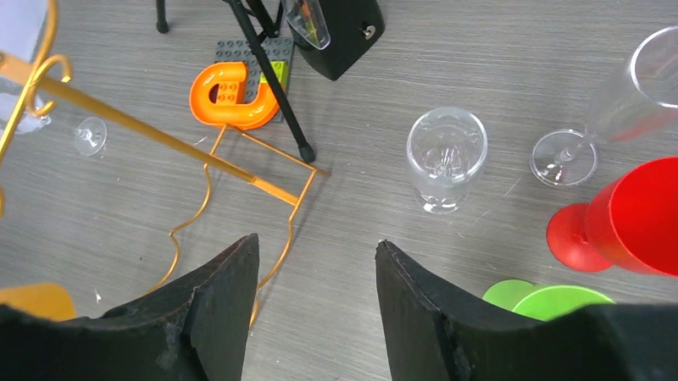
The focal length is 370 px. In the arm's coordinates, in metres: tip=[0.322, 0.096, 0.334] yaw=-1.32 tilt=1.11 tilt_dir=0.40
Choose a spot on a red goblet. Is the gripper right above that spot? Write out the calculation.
Red goblet: pixel (590, 232)
Spot straight below the gripper: (393, 269)
Offset right in the image ~ 0.174 m
Offset up in the image ~ 0.027 m
Image right, in the arm's axes = (cos(yaw), sin(yaw)) = (cos(-1.32), sin(-1.32)) = (0.248, -0.969)
Image up, in the arm's axes = (-sin(yaw), cos(yaw)) = (0.969, 0.248)
Move = offset right * image right + offset up * image up = 0.174 * (0.248, -0.969) + 0.027 * (0.969, 0.248) = (0.069, -0.162) m
Goal = tip + move = (0.322, 0.096) + (0.069, -0.162) = (0.391, -0.066) m
Length of the move = sqrt(0.069**2 + (-0.162)**2) = 0.176 m
Lined up (within 0.02 m)? 0.176 >= 0.02, so no
